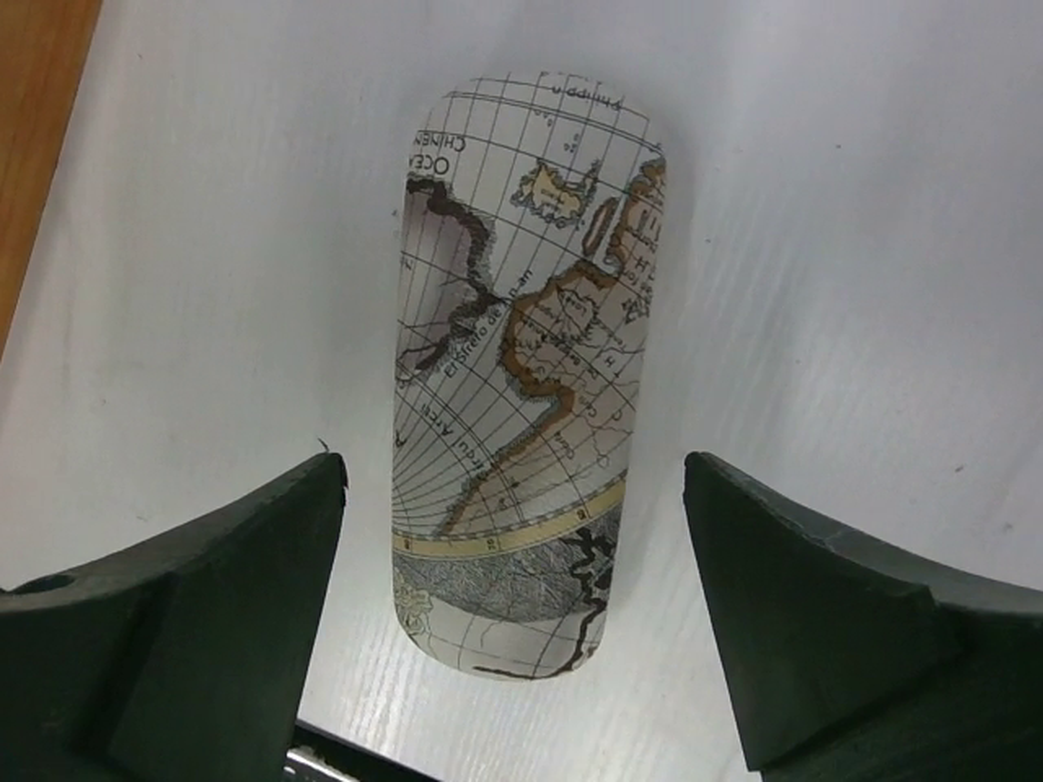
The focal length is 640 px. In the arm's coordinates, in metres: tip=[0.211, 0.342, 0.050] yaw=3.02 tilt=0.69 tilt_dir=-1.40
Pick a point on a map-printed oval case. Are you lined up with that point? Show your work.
Map-printed oval case: at (538, 180)
Where the gripper would land if lowered straight down: (514, 463)
Gap right in the picture ≈ 0.005 m
Gap up in the picture ≈ 0.063 m
Picture right, in the arm's axes = (cos(yaw), sin(yaw)) = (cos(3.02), sin(3.02)) = (-0.993, 0.121)
Picture up, in the arm's axes = (-sin(yaw), cos(yaw)) = (-0.121, -0.993)
Move = gap right × picture right + gap up × picture up = 0.005 × (-0.993, 0.121) + 0.063 × (-0.121, -0.993) = (-0.013, -0.062) m
Target = tip + move = (0.211, 0.342) + (-0.013, -0.062) = (0.198, 0.280) m
Length of the move = √((-0.013)² + (-0.062)²) = 0.063 m
Lined up (within 0.02 m)? 0.063 ≥ 0.02, so no
